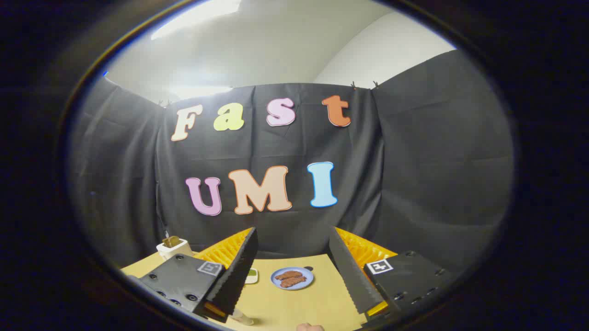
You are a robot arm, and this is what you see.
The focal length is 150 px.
1. If I drew a straight line from the surface at (x=242, y=199) to the surface at (x=383, y=266), how long would it be?
91 centimeters
2. Compare the depth of the surface at (x=383, y=266) and the surface at (x=278, y=156). Which is farther?
The surface at (x=278, y=156)
3. How far does the camera sit from the surface at (x=251, y=152)?
90 centimeters
4. Estimate the camera's range to the surface at (x=242, y=199).
87 centimeters
5. does the camera sit more than 110 centimeters from the surface at (x=397, y=186)
No
6. What distance separates the surface at (x=188, y=134) from the camera?
90 centimeters
7. Estimate depth: the surface at (x=220, y=186).
88 centimeters
